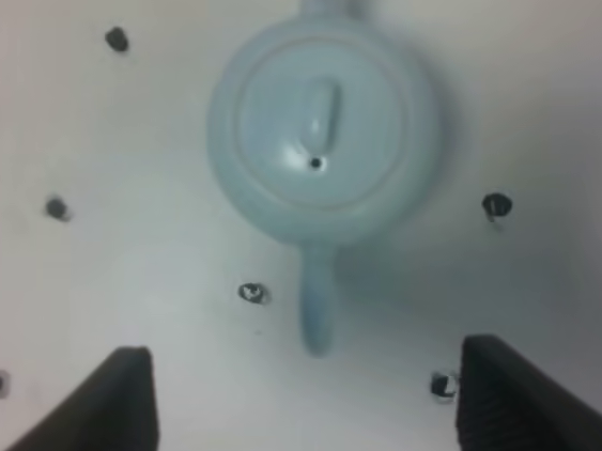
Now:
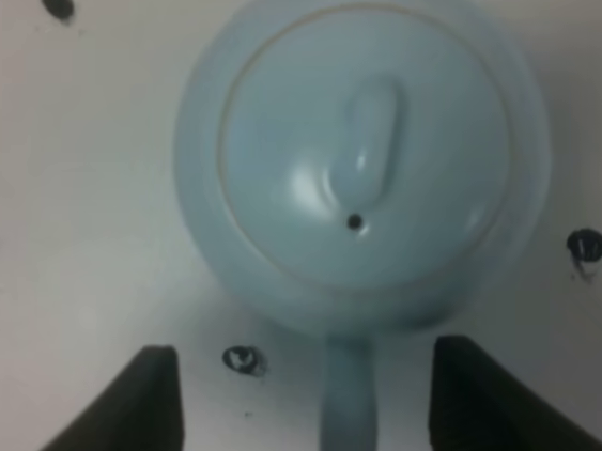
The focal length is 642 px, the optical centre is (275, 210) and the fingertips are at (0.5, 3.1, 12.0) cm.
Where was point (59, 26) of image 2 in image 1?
[117, 56]
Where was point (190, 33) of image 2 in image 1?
[211, 59]
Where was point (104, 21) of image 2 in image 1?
[150, 52]
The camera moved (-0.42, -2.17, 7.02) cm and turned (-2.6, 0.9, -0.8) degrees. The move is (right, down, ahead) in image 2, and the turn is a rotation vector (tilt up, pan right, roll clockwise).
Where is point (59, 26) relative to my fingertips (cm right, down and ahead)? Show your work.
Same point in image 1: (117, 56)
Lens distortion: small
Corrected for the turn = (117, 56) rotated by (2.6, -0.9, 0.8) degrees = (107, 22)
Parallax in x = 107 - 59 = 48 px
Pixels from centre = 107 - 275 = -168 px
Depth = (focal length · move right - pixels from centre · move ahead) / parallax = (642 · (-0.42) - (-168) · 7.02) / 48 = (-269.64 - (-1179.36)) / 48 = 909.72 / 48 = 19.0 cm
Right of the camera = (x - centre x) · depth / focal length = (59 - 275) · 19.0 / 642 = -6.4 cm
Down from the camera = (y - centre y) · depth / focal length = (26 - 210) · 19.0 / 642 = -5.4 cm
From the fingertips = (right, down, depth) - fingertips = (-6.4, -5.4, 19.0) - (0.5, 3.1, 12.0) = (-6.9, -8.5, 7.0) cm
Would the fingertips close on that exact spot? no
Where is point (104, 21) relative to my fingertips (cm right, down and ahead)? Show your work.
Same point in image 1: (150, 52)
Lens distortion: small
Corrected for the turn = (150, 52) rotated by (2.6, -0.9, 0.8) degrees = (140, 18)
Parallax in x = 140 - 104 = 36 px
Pixels from centre = 140 - 275 = -135 px
Depth = (focal length · move right - pixels from centre · move ahead) / parallax = (642 · (-0.42) - (-135) · 7.02) / 36 = (-269.64 - (-947.7)) / 36 = 678.06 / 36 = 18.8 cm
Right of the camera = (x - centre x) · depth / focal length = (104 - 275) · 18.8 / 642 = -5.0 cm
Down from the camera = (y - centre y) · depth / focal length = (21 - 210) · 18.8 / 642 = -5.5 cm
From the fingertips = (right, down, depth) - fingertips = (-5.0, -5.5, 18.8) - (0.5, 3.1, 12.0) = (-5.5, -8.6, 6.8) cm
Would the fingertips close on that exact spot? no
